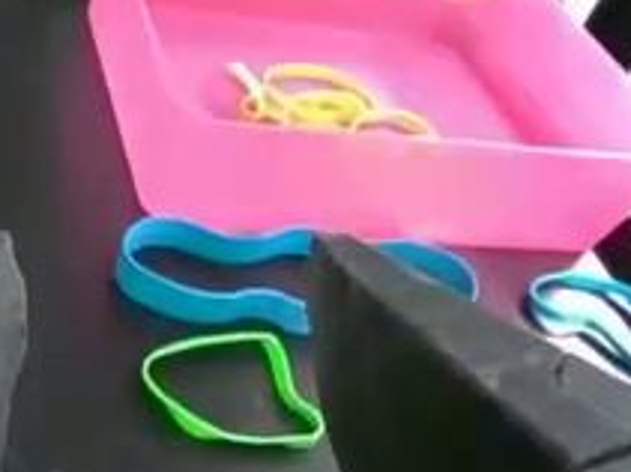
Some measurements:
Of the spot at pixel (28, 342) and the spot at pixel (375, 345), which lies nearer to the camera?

the spot at pixel (375, 345)

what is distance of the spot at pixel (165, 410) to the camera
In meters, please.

0.346 meters

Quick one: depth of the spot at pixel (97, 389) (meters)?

0.339 meters

